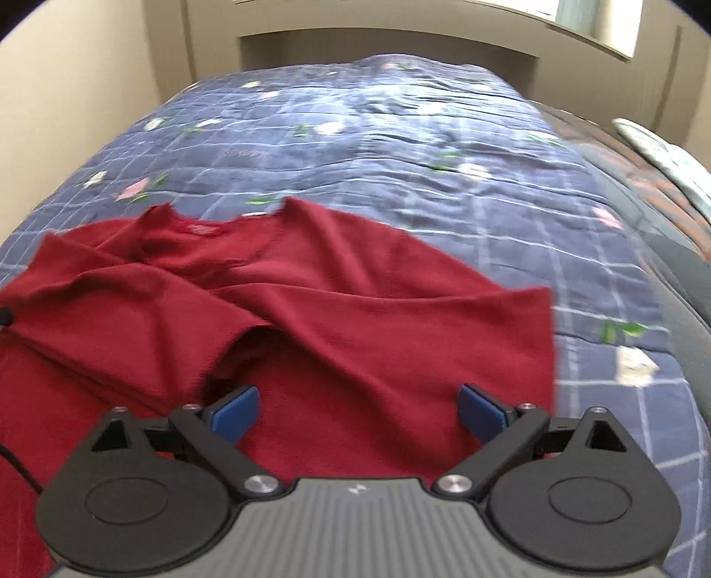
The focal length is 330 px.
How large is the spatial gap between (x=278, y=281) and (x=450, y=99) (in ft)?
1.864

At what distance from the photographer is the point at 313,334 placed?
17.9 cm

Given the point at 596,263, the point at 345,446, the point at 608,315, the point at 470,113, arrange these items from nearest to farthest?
the point at 345,446 < the point at 608,315 < the point at 596,263 < the point at 470,113

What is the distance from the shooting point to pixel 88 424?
155mm

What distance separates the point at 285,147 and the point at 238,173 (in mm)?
84

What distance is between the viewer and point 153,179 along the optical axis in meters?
0.363

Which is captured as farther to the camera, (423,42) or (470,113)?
(423,42)

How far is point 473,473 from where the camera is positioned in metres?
0.060

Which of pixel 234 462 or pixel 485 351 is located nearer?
pixel 234 462

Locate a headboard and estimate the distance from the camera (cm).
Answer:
[391, 45], 133.9 cm

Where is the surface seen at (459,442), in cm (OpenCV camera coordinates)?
(4.6, 6.2, 14.0)

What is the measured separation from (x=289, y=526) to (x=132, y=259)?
0.964 feet

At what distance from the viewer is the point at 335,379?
0.165 m

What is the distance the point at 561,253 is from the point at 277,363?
0.257 m

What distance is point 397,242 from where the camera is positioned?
0.241 meters

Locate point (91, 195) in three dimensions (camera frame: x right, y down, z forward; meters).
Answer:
(-0.413, -0.174, 0.358)

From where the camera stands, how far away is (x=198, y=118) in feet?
1.731

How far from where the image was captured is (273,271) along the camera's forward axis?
223mm
